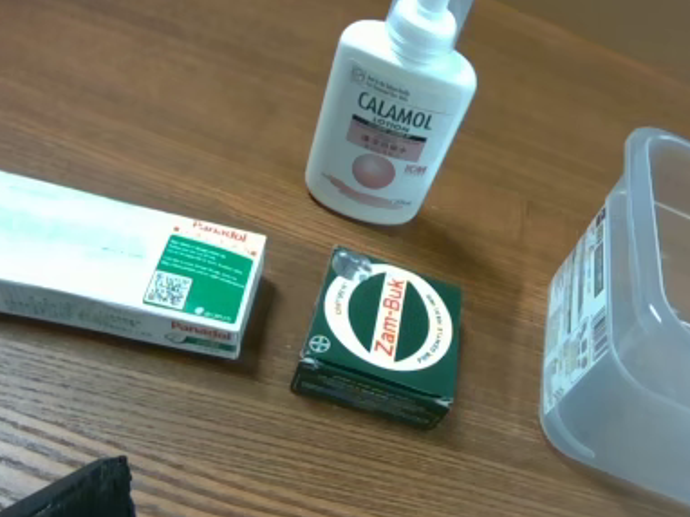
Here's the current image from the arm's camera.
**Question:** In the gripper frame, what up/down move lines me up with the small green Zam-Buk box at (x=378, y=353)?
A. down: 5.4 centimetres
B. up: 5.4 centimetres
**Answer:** A.

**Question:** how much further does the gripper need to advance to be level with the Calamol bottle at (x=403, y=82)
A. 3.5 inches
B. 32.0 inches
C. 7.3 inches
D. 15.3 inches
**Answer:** C.

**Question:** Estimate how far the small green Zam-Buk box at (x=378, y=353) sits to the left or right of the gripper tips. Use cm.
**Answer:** Left: 1.5 centimetres

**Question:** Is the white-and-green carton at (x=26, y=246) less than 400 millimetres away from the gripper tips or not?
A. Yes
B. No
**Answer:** A.

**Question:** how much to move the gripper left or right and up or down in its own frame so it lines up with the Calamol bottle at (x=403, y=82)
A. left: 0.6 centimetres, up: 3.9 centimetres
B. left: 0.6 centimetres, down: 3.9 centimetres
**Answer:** A.

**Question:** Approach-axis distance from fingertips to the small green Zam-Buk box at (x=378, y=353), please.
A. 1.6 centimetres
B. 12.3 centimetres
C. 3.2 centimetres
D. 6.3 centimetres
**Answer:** B.

